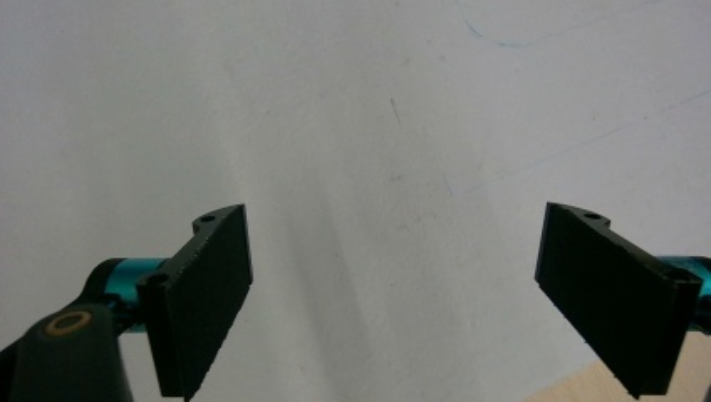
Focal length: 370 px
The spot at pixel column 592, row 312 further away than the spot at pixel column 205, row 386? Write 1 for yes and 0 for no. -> 0
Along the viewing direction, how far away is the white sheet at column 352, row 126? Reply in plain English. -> 20.9 centimetres, roughly.
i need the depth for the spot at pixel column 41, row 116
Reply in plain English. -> Depth: 18.5 centimetres.
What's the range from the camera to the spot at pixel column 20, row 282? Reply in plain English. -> Its depth is about 17.6 centimetres.
